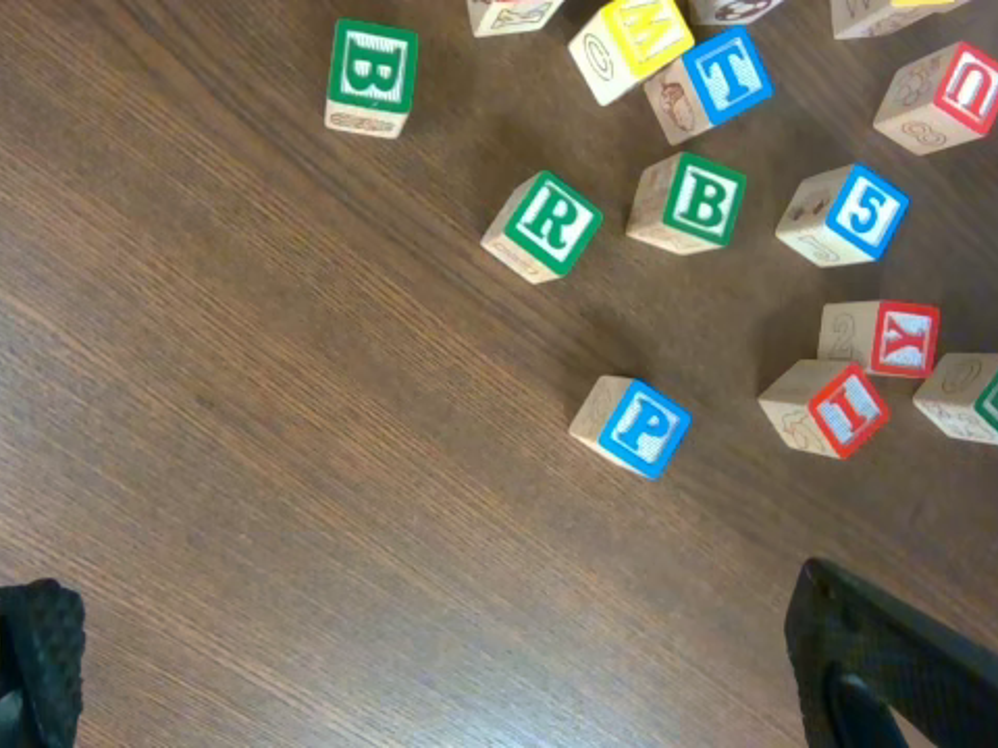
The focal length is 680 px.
Question: In the end effector frame, what up/down move lines me up with the yellow block seen at (637,30) in cm?
Answer: 7.8cm up

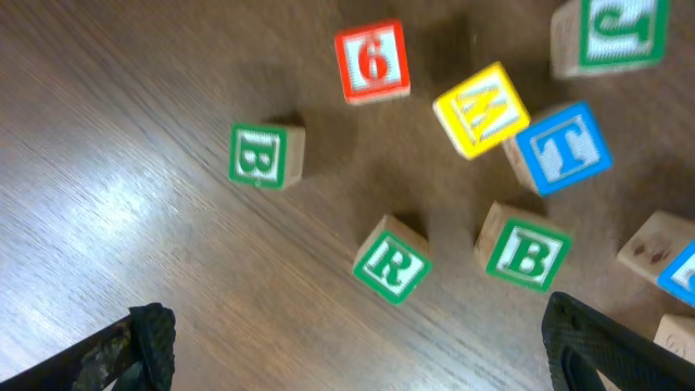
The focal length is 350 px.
Question: In the end effector frame, what up/down move lines me up with the wooden block seen at (266,146) in cm?
Answer: 1.8cm up

